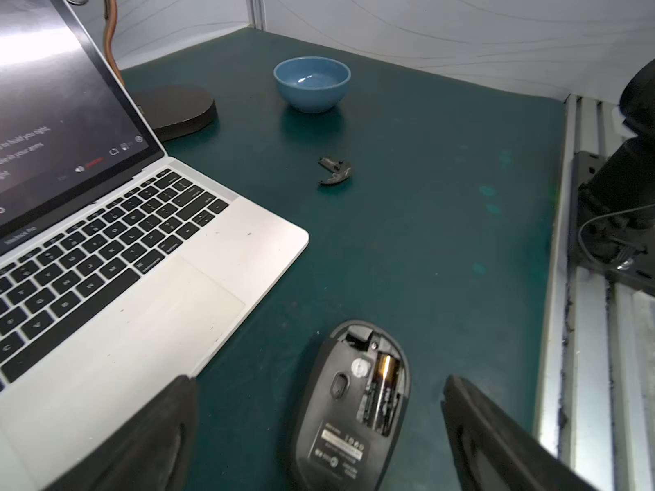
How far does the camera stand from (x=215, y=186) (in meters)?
0.29

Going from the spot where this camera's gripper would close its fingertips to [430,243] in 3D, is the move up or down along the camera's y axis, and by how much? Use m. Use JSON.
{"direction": "up", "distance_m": 0.050}

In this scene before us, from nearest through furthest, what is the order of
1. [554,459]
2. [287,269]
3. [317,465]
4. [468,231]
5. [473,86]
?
[554,459] < [317,465] < [287,269] < [468,231] < [473,86]

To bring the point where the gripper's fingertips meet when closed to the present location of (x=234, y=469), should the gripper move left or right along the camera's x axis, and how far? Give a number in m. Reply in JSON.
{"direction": "left", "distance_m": 0.051}

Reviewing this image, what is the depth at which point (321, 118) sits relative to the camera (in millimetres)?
409

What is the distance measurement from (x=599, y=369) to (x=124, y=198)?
0.43 metres

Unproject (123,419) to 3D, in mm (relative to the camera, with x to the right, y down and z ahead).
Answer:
(-124, 99, 166)

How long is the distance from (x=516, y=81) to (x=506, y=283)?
0.47 meters

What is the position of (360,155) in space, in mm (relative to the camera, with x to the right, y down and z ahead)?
(42, -110, 356)

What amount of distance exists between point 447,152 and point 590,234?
6.86 inches

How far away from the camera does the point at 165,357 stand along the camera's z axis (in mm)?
188

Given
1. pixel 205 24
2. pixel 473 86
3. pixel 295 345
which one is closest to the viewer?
pixel 295 345

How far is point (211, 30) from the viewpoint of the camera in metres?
0.64

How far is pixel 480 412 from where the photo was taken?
8.1 cm

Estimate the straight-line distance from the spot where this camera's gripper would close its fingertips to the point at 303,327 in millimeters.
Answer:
117

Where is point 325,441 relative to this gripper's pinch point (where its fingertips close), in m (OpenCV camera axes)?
(0.001, 0.050, 0.053)

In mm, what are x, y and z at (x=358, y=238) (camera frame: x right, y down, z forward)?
(30, -7, 270)

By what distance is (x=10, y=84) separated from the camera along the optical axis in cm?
20.1

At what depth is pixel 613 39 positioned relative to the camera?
0.44m

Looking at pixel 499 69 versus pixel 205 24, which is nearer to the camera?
pixel 499 69

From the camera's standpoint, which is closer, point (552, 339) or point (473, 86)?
point (552, 339)

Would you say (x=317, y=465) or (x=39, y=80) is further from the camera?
(x=39, y=80)

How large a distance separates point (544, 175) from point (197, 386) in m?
0.43

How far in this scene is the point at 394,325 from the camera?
8.58 inches

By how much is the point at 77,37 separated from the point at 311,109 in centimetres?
26.5

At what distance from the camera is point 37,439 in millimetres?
157

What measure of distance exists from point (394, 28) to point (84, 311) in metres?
0.69
